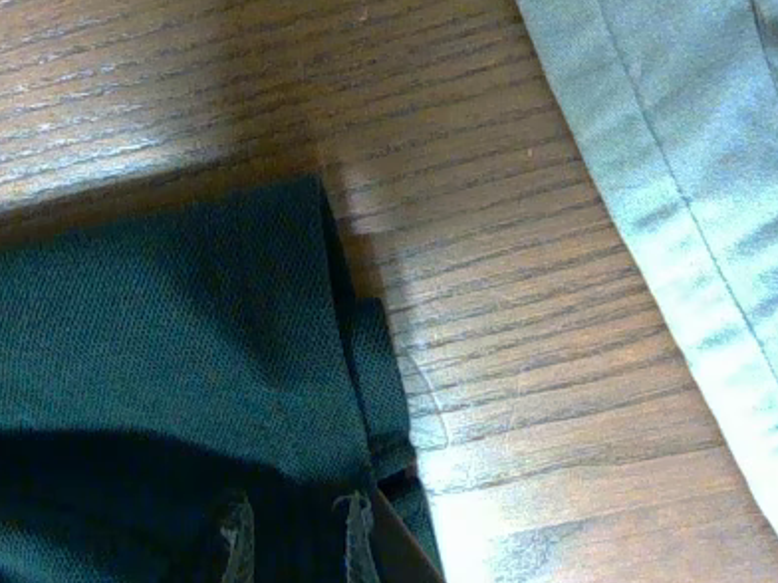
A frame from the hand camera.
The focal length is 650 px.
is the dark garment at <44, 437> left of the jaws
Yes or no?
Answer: Yes
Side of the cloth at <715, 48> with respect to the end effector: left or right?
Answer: Confirmed: right.
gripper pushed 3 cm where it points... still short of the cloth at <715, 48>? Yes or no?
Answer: Yes
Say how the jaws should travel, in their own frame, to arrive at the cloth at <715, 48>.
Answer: It's 7.1 cm right, 6.5 cm up and 4.7 cm forward.
